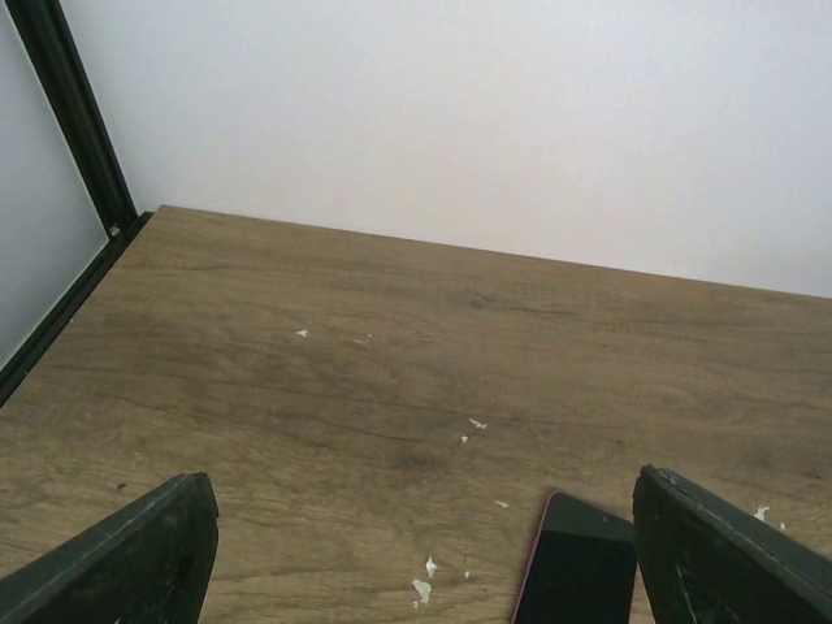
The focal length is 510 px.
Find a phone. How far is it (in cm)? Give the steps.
Location: (579, 581)
Endpoints: (532, 556), (633, 585)
Size in the image = √((633 - 532)² + (585 - 556)²) = 105 px
True size ≈ 7.2 cm
Distance from the camera = focal length × true size / size in the image = 510 × 7.2 / 105 = 35.0 cm
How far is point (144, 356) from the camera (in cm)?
44.9
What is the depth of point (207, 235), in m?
0.570
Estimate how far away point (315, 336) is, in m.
0.485
